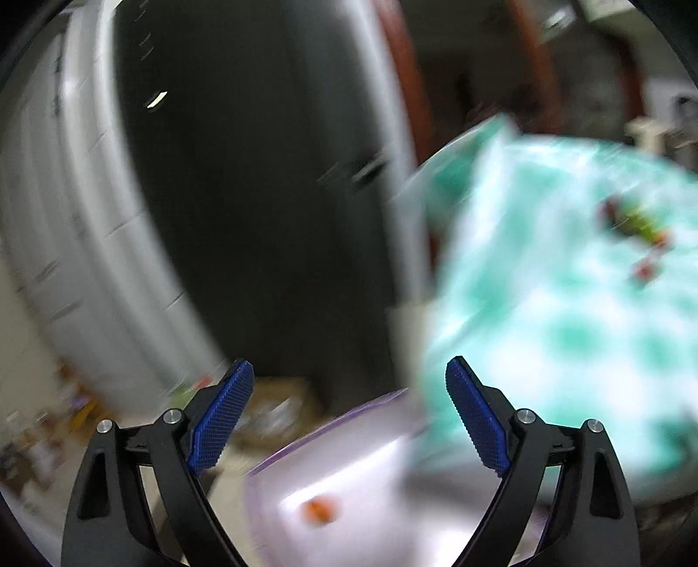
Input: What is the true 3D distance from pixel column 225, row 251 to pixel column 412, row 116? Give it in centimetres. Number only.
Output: 95.3
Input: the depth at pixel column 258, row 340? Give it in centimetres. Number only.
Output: 77.3
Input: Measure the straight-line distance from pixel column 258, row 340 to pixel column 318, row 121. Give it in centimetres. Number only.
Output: 62.1
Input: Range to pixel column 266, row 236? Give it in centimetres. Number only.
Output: 57.3
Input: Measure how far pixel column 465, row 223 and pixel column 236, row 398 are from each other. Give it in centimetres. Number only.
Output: 28.7
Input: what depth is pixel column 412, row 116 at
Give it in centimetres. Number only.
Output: 98.4
